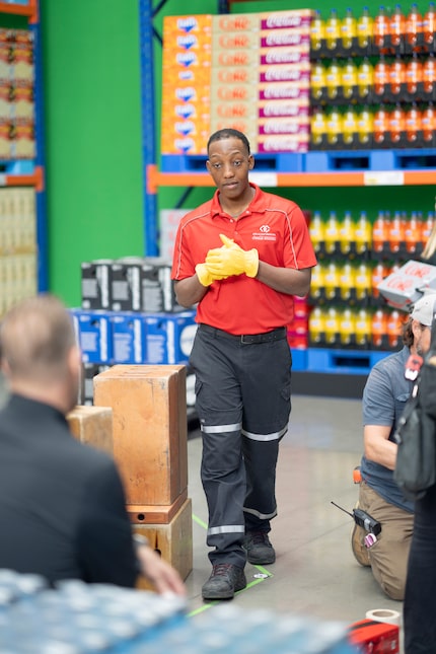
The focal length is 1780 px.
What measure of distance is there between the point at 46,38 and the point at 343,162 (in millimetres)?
4459

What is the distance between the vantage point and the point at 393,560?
7.71 m

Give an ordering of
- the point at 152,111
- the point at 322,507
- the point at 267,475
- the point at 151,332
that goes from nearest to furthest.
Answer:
the point at 267,475 < the point at 322,507 < the point at 151,332 < the point at 152,111

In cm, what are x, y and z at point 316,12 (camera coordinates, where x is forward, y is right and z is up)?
(1421, 79, 251)

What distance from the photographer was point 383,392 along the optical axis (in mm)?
7504

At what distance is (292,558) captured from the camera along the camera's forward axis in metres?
8.60

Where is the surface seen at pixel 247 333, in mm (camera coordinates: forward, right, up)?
(8016, 135, -27)

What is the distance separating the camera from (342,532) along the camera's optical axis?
9214 mm

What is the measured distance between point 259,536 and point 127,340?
478 cm

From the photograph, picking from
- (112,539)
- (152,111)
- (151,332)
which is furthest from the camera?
(152,111)

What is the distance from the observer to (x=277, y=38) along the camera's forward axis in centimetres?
1408

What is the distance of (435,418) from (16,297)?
38.1 feet

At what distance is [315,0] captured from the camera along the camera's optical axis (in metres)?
15.2

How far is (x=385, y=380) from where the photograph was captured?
296 inches

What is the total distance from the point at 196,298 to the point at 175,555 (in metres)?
1.19

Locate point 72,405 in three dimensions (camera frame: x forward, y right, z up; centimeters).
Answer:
(417, -34, -18)

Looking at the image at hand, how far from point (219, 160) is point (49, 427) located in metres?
4.08

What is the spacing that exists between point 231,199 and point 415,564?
268 cm

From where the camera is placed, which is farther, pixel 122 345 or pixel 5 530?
pixel 122 345

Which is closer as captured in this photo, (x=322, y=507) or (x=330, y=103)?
(x=322, y=507)

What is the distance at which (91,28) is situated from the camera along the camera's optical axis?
56.7 feet

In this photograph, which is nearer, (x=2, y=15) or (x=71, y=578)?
(x=71, y=578)

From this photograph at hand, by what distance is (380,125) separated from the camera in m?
13.6
